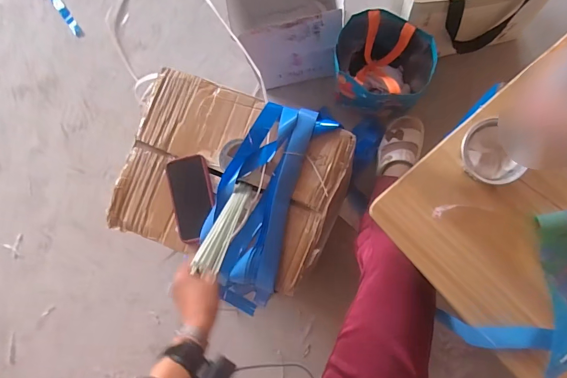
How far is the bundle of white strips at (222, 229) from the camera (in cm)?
60.9
